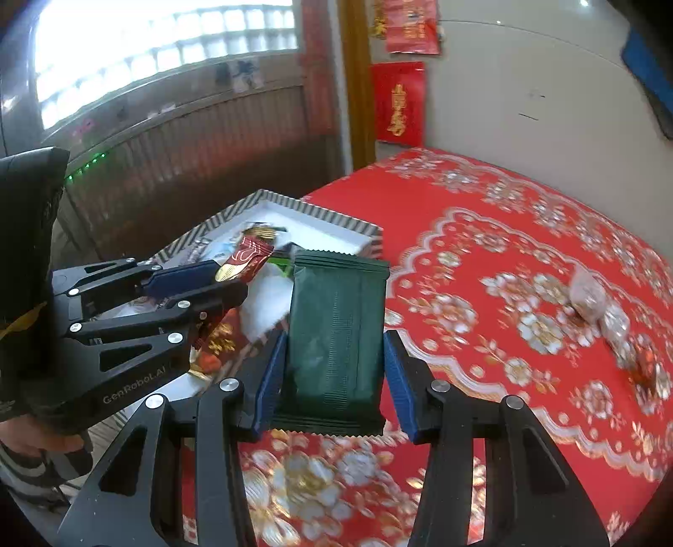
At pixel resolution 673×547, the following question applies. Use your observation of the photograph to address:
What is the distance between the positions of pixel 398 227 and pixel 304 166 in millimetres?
441

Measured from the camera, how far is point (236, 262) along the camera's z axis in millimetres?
166

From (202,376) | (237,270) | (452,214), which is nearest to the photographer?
(237,270)

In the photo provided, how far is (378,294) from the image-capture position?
0.410 feet

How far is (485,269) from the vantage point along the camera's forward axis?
0.878 feet

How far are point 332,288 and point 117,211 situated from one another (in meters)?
0.50

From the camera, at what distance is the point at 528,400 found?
152mm

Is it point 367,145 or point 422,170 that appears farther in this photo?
point 367,145

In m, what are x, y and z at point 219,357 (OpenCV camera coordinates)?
(-0.093, 0.067, 0.188)

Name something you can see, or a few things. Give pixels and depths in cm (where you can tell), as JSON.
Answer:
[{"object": "clear-wrapped sweets", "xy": [589, 299]}, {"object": "red packet", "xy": [248, 259], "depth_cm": 16.4}, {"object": "dark green sachet", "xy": [337, 337], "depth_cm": 11.3}, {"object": "box", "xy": [337, 219], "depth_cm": 31.1}, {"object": "red cloth", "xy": [484, 232], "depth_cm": 32.1}]

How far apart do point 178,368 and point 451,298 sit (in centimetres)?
24.1

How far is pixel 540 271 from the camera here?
0.26 meters

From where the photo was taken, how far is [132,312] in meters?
0.26

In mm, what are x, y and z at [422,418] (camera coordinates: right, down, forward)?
(26, 41, 63)

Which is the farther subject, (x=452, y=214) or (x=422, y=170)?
(x=422, y=170)

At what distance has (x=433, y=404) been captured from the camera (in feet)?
0.22

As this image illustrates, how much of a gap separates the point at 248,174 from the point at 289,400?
0.58 metres

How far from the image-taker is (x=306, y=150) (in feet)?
2.13
